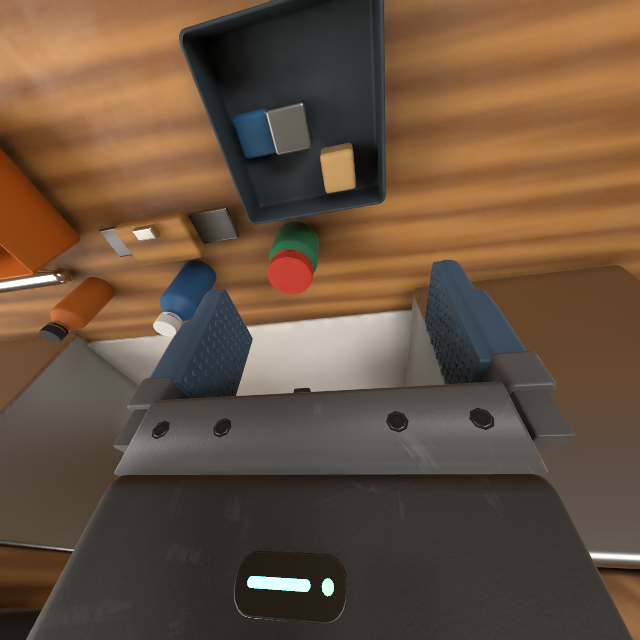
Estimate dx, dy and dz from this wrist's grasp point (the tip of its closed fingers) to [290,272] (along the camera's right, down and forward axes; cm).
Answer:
(-4.1, -5.2, 19.1)

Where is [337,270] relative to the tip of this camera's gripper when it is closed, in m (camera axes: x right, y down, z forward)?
(0.024, -0.074, 0.294)

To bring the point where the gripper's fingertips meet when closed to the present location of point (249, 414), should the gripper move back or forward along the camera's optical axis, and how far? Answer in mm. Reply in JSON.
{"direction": "back", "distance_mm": 64}

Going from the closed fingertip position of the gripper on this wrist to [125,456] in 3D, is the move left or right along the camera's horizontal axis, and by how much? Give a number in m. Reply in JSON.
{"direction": "left", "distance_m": 0.053}

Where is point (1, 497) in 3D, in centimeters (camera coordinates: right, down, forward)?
(-52.4, 29.2, 42.7)

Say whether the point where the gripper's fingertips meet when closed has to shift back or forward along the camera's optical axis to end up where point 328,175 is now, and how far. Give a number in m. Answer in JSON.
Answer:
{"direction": "forward", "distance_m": 0.151}

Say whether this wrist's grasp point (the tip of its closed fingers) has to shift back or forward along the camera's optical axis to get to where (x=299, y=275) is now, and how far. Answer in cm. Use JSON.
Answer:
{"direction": "forward", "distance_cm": 19.4}

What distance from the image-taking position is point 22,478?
454 mm

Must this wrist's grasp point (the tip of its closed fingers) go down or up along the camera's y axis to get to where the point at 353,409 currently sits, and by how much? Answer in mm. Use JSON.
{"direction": "down", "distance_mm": 29}

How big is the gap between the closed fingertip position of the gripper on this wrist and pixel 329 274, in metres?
0.308

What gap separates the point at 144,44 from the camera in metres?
0.252

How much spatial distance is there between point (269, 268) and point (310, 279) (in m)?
0.052

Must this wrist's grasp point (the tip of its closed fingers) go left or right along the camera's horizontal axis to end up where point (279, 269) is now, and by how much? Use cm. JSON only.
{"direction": "left", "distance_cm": 5.4}

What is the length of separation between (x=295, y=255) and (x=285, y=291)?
0.174 feet

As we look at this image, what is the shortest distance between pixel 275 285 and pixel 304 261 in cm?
5.2

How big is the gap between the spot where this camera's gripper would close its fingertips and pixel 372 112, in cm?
25.4

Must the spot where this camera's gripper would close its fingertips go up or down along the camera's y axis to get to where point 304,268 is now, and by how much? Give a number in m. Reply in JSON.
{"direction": "up", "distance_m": 0.056}

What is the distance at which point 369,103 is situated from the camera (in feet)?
0.866

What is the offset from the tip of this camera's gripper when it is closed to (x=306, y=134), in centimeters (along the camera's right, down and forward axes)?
(-1.8, -18.0, 13.1)

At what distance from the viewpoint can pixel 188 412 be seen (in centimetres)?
7.1
